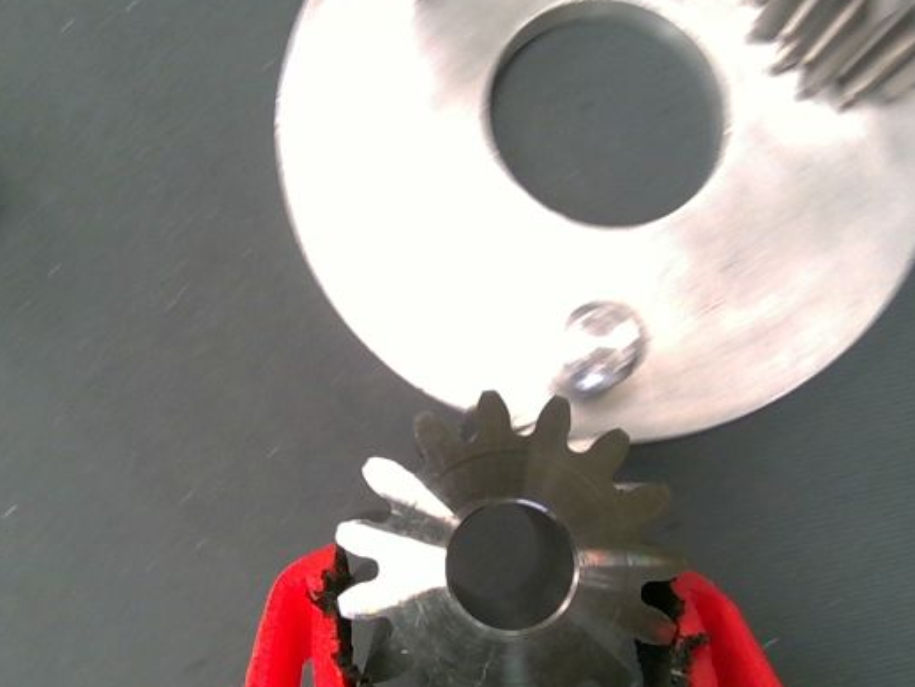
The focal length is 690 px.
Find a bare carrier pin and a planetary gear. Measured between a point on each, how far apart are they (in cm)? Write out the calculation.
Bare carrier pin: pixel (601, 343), depth: about 13.5 cm
Planetary gear: pixel (514, 507), depth: about 8.1 cm
Gap in the image plane: about 3.4 cm
Depth gap = 13.5 - 8.1 = 5.4 cm
Distance = sqrt(gap in the image plane^2 + depth gap^2) = sqrt(3.4^2 + 5.4^2) = 6.4 cm
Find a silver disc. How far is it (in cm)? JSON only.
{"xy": [415, 246], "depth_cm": 13.9}
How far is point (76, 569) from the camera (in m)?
0.142
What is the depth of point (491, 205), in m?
0.139
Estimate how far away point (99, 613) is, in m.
0.142
